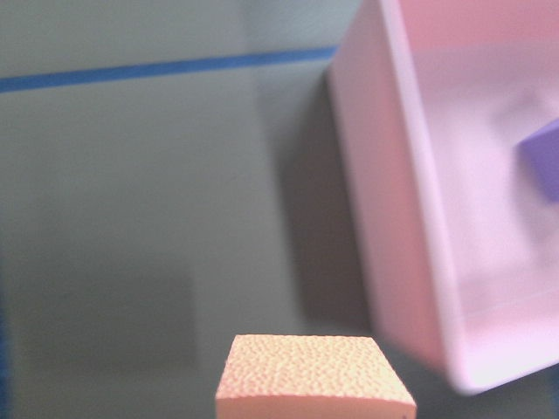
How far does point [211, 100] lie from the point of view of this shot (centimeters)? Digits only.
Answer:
28.9
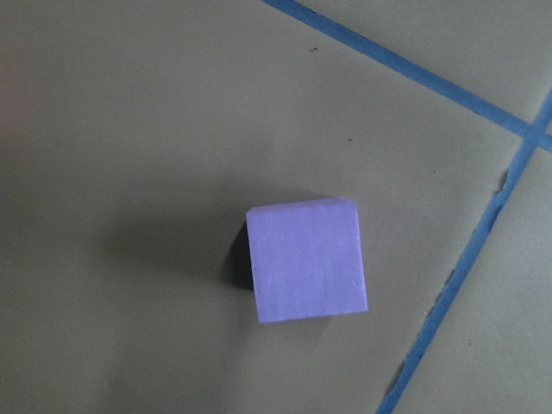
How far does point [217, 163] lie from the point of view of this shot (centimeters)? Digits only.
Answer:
27.3
